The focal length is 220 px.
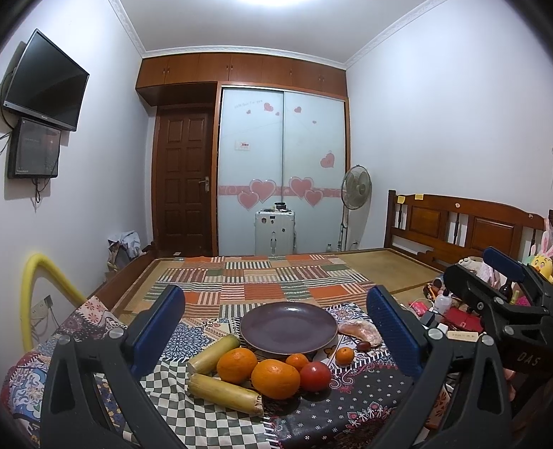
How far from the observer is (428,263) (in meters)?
1.292

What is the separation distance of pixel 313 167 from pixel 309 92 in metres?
0.917

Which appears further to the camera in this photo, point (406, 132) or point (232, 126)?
point (232, 126)

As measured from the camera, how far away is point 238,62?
1.980 m

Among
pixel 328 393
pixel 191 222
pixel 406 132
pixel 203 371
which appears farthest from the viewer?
pixel 191 222

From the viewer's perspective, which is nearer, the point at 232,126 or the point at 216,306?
the point at 216,306

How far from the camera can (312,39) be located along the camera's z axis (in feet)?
5.727

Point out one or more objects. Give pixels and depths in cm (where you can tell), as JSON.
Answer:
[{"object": "patterned cloth", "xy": [347, 414]}, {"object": "bare purple plate", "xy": [288, 330], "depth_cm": 41.1}, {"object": "tomato", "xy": [315, 376], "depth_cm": 24.5}]

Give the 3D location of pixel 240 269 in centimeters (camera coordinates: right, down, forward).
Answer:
(-21.6, 27.0, 129.0)

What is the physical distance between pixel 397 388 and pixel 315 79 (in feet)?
9.307

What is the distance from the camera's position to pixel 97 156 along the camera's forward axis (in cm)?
132.5

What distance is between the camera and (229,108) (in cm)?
211.7

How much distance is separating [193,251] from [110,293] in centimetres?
214.3

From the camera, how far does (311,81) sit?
2198mm

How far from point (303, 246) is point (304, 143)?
3.849 feet

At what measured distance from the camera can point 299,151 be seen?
7.654ft

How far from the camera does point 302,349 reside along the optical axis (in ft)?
1.114

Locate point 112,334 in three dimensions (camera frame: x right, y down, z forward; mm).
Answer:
(-68, 46, 63)
